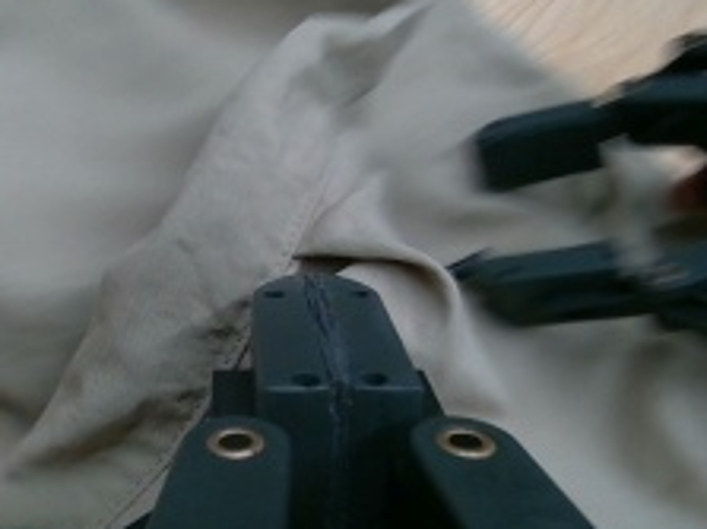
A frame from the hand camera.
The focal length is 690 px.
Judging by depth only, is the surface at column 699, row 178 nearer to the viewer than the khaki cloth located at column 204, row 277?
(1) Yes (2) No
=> 2
